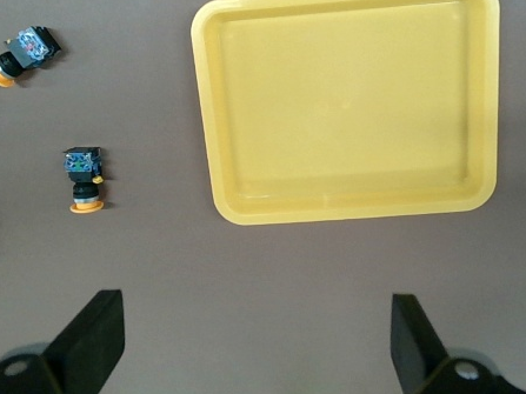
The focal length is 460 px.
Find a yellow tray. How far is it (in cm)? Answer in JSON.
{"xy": [351, 99], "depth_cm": 53.7}
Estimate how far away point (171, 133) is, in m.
0.558
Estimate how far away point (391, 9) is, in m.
0.511
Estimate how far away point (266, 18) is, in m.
0.518
